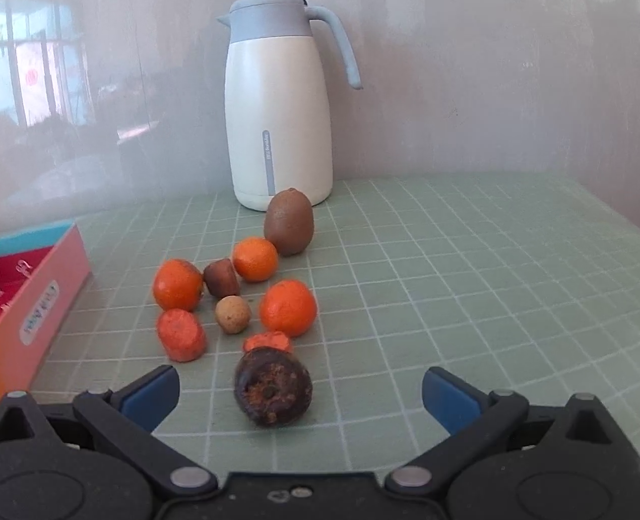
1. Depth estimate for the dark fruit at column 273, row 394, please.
18 cm
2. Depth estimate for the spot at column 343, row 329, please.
26 cm
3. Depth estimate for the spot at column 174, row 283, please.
26 cm
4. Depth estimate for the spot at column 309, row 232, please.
34 cm
